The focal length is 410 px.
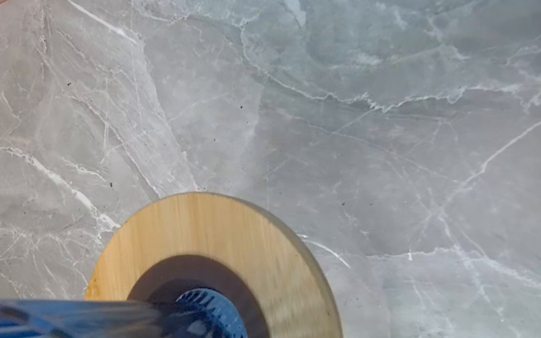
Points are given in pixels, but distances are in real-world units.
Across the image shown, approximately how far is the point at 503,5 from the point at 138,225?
0.691ft

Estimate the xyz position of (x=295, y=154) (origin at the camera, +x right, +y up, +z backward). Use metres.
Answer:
(0.014, 0.007, -0.259)

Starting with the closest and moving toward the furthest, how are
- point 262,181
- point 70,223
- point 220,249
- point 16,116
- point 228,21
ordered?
point 220,249, point 262,181, point 228,21, point 70,223, point 16,116

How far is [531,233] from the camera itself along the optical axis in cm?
20.9

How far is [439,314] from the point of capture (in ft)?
0.71

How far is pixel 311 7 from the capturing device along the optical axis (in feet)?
0.88

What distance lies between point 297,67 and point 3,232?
0.927 ft

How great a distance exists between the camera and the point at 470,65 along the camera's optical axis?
0.756 feet

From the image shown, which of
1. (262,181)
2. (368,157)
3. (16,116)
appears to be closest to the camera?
(368,157)

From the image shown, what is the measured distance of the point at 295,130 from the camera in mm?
261

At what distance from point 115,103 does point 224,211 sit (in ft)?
0.71

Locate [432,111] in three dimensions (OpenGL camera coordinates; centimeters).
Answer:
(8.7, 2.8, -23.4)

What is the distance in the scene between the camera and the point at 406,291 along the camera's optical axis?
0.23 meters

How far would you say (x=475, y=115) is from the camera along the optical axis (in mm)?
226

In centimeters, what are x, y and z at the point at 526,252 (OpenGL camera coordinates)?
(12.7, -4.0, -20.8)

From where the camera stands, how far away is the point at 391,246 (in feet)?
0.76

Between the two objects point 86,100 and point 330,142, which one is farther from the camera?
point 86,100

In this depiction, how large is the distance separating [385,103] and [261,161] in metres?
0.08

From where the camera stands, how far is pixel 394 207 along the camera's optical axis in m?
0.23

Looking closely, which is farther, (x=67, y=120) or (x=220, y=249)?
(x=67, y=120)

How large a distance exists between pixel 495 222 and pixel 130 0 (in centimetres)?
28.5

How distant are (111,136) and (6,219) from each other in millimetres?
130

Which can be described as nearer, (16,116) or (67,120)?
(67,120)
